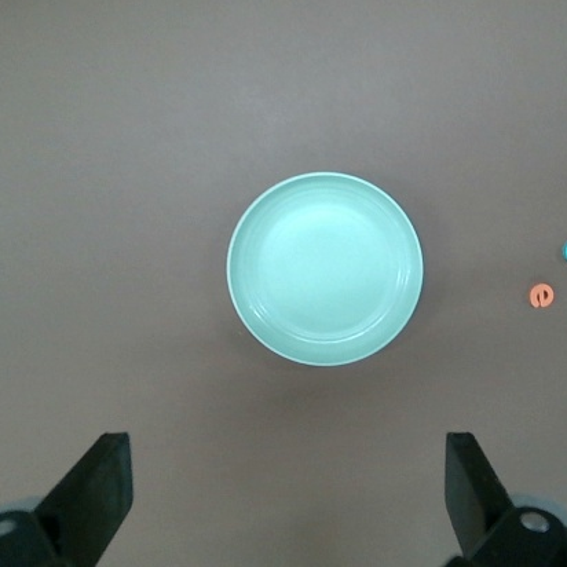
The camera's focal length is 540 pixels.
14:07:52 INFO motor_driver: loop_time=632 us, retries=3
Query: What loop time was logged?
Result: 632 us
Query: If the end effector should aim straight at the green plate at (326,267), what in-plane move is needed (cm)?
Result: That's 1.3 cm to the right and 0.2 cm up.
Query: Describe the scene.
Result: A round, pale turquoise dish sits near the middle of a plain grey-brown surface. To its right is a small orange curved piece, with a bit of something blue at the photo's edge. Two dark gripper fingers reach in from the bottom corners.
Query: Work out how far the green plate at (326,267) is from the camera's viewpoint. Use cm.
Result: Approximately 55.6 cm.
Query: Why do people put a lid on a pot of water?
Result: A lid traps heat, so the water boils sooner.
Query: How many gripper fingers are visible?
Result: Two
